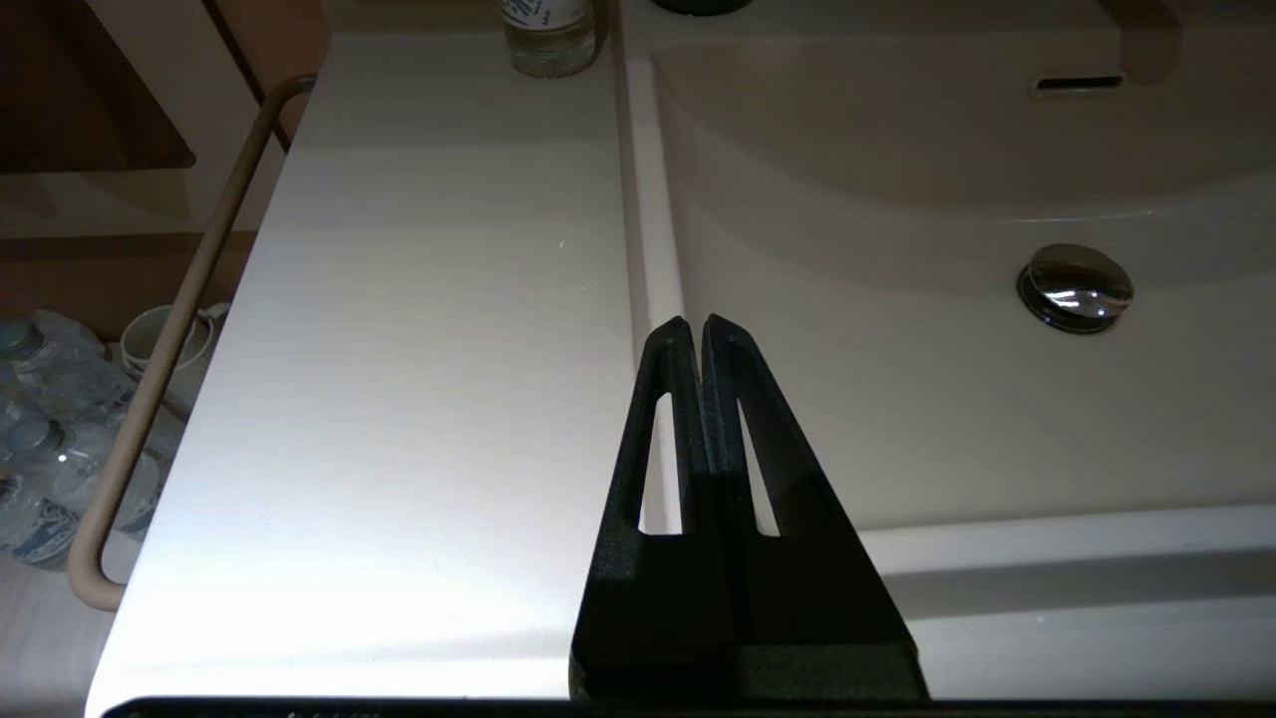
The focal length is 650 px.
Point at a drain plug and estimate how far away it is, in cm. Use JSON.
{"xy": [1075, 286], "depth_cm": 45.4}
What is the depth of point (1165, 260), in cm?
47.9
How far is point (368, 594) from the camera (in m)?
0.312
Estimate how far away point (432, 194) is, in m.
0.469
